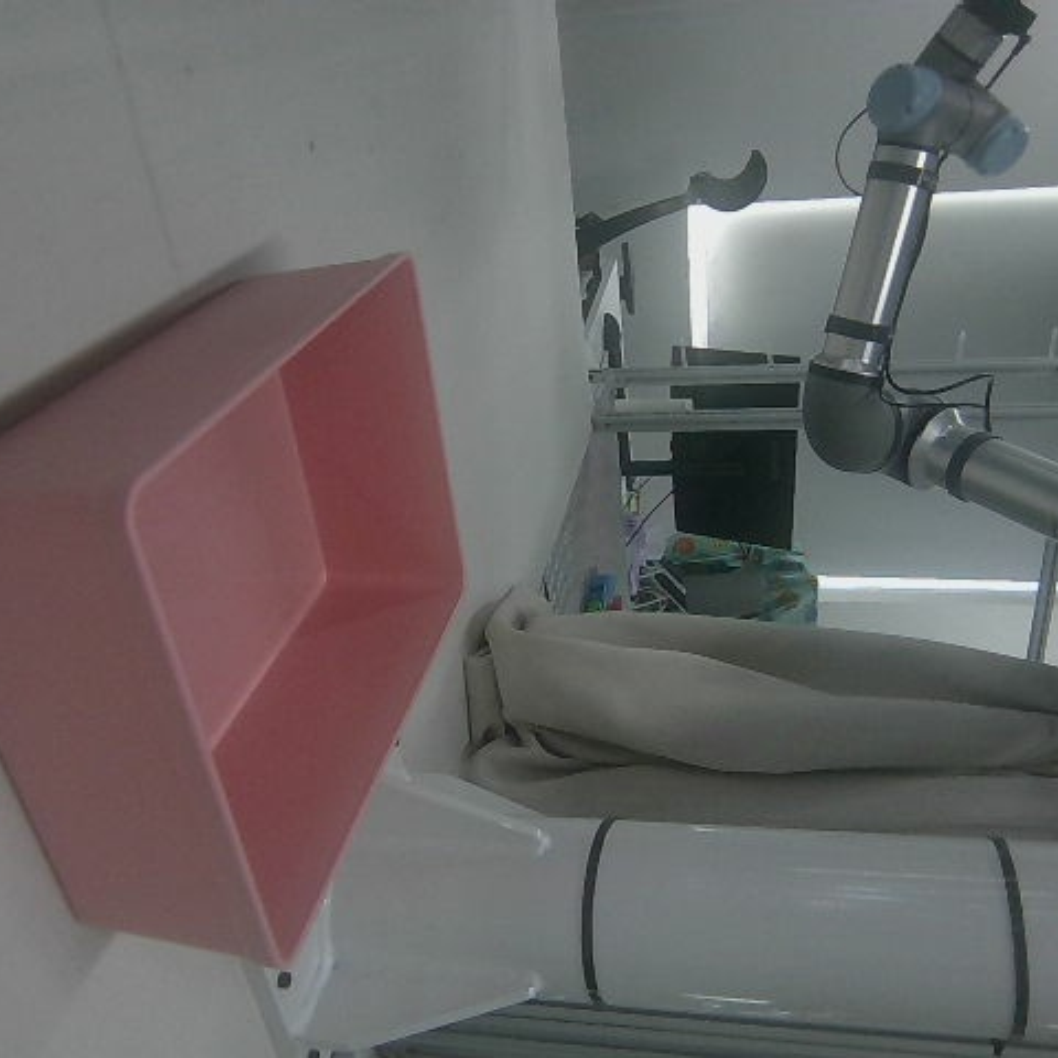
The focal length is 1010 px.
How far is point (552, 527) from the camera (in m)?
1.52
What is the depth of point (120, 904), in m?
0.45
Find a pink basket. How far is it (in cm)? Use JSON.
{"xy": [190, 574], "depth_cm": 55.5}
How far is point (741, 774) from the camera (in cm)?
104.8
